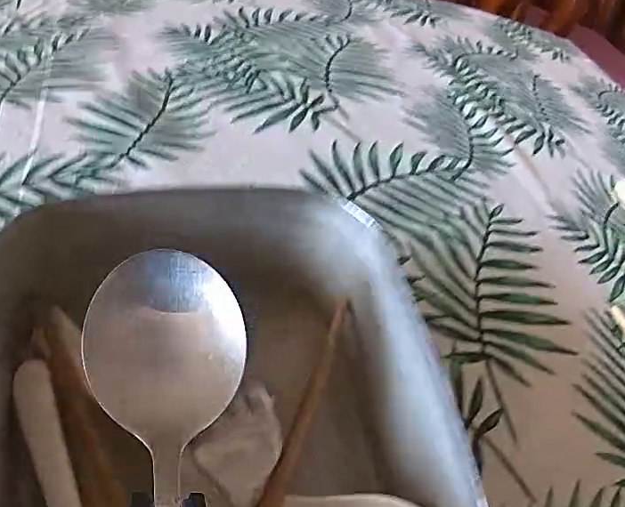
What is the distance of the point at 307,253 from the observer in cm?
19.5

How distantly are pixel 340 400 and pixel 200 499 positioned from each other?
91mm

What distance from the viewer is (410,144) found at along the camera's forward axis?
13.01 inches

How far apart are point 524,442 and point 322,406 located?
0.290 feet

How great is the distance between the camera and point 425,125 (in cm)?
35.3

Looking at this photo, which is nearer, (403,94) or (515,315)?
(515,315)

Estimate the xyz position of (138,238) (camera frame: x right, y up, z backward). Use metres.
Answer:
(-0.057, 0.006, -0.174)

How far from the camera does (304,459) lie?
0.564 feet

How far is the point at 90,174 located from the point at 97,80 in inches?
3.91

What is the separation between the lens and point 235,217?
181 mm

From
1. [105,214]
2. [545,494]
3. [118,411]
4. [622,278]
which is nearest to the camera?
[118,411]

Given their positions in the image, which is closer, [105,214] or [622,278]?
[105,214]

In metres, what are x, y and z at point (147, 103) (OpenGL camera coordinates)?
(-0.090, 0.090, -0.301)

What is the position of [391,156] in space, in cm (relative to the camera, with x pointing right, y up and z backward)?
(4.7, 5.7, -31.5)

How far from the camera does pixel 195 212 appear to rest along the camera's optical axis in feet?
0.576

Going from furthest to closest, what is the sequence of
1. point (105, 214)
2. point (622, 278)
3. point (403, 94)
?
point (403, 94)
point (622, 278)
point (105, 214)

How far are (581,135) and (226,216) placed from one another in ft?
1.263

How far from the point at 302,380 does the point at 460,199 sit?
161 millimetres

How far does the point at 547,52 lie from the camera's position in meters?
0.591

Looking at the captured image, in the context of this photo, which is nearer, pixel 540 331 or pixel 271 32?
pixel 540 331

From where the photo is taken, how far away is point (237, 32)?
0.398 metres

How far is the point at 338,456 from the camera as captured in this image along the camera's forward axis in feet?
0.577

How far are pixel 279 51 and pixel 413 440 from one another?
1.028 ft
